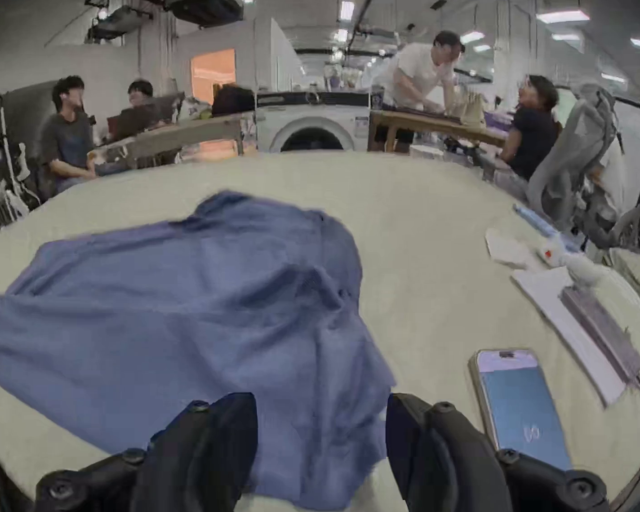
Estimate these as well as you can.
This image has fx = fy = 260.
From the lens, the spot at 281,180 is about 61 cm away.
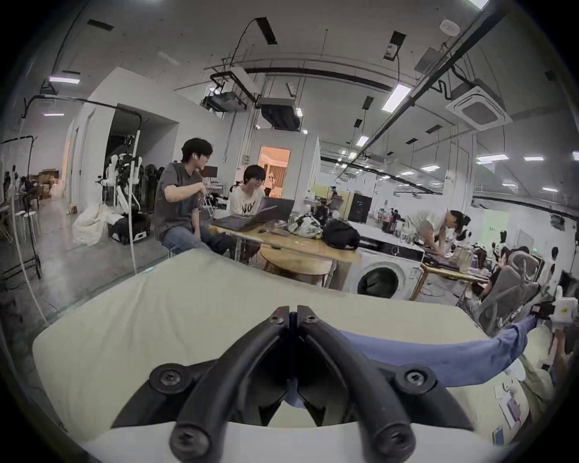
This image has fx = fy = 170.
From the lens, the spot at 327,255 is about 97 cm away.
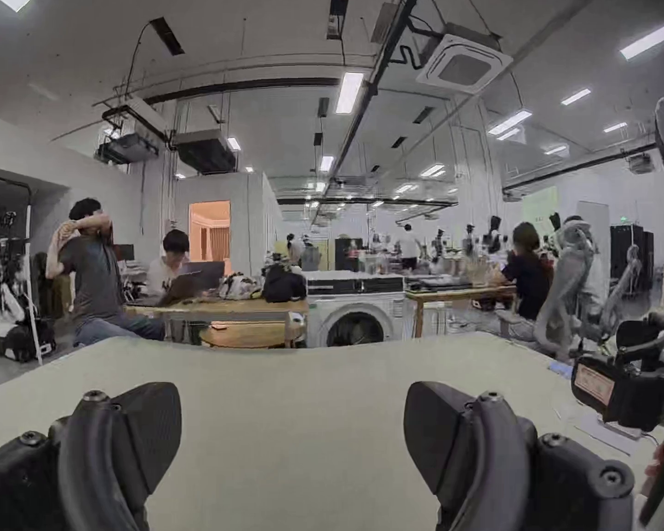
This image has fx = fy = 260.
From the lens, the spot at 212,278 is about 148 cm away.
